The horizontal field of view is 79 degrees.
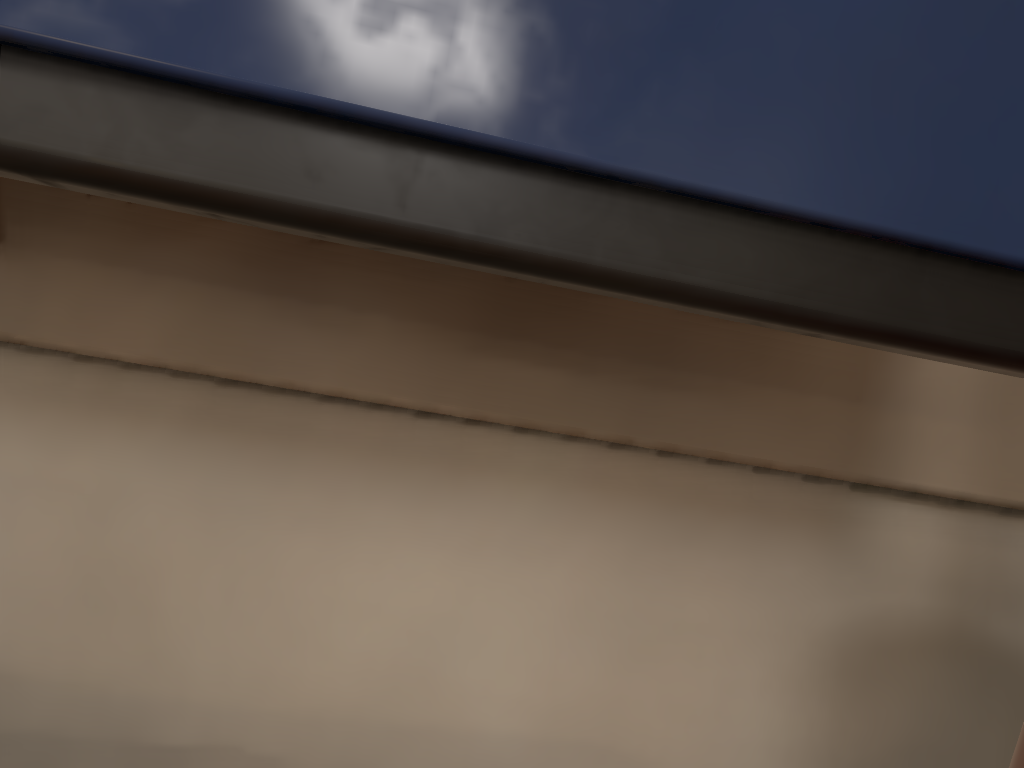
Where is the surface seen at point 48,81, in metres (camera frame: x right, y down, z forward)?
(-0.202, -0.132, 0.272)

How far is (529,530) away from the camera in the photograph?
0.55 metres

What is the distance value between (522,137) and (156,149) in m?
0.16

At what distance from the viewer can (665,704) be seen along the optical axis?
0.57 metres

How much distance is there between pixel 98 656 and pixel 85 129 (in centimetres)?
43.0

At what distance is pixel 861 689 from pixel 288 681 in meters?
0.53

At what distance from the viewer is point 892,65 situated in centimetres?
31.3

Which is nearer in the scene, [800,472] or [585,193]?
[585,193]

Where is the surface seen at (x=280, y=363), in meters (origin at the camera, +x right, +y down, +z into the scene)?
(-0.185, -0.016, 0.499)

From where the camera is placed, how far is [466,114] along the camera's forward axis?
28.3cm

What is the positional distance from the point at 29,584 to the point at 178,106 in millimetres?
429

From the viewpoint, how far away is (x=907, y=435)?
1.880 feet

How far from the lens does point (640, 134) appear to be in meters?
0.29

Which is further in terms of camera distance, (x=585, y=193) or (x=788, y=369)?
(x=788, y=369)

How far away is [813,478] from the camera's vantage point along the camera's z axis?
1.941 ft

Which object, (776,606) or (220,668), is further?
(776,606)

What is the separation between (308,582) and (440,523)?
12.0cm

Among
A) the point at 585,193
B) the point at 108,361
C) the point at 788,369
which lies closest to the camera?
the point at 585,193

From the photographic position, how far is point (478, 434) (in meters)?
0.55

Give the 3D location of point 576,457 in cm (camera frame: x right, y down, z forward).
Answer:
(5.8, 6.6, 56.1)

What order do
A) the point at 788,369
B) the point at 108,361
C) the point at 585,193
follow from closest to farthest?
the point at 585,193 < the point at 108,361 < the point at 788,369

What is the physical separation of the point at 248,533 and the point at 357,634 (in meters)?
0.13

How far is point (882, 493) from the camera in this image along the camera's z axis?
1.972 ft
